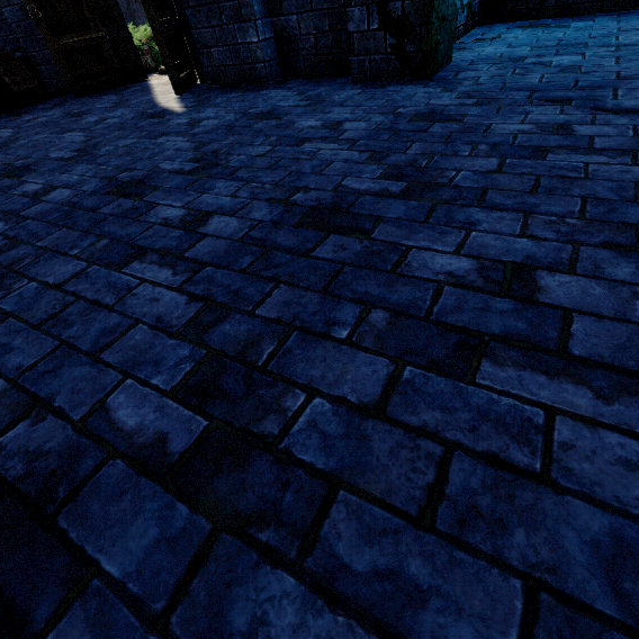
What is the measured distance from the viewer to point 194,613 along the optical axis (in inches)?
26.5

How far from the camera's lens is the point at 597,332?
985 mm

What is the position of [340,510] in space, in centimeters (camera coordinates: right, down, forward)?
(4, 40, 76)

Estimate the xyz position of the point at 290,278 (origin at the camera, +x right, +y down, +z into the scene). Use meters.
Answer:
(-0.11, -0.16, 1.38)

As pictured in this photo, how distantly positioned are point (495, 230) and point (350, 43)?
3164 millimetres

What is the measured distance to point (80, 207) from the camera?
2.24 m

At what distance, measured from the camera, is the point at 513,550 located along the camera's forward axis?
662 millimetres

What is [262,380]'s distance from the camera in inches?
41.0

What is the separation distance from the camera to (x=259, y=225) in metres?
1.73

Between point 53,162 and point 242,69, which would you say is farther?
point 242,69

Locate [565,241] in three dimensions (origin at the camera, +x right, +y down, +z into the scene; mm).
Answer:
(903, -287, 1297)

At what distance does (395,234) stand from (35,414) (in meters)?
1.38

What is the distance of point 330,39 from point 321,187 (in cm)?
293

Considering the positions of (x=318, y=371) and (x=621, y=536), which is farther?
(x=318, y=371)

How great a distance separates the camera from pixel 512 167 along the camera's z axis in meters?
1.79

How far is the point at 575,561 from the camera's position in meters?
0.64

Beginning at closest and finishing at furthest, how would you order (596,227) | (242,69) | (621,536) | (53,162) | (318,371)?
1. (621,536)
2. (318,371)
3. (596,227)
4. (53,162)
5. (242,69)

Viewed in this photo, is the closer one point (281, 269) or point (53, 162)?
point (281, 269)

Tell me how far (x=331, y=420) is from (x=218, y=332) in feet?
1.72

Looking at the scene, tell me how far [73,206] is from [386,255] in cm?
204

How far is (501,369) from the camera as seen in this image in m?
0.95

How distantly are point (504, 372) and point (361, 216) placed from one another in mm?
985

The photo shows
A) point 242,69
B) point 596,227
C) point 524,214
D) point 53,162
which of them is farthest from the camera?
point 242,69
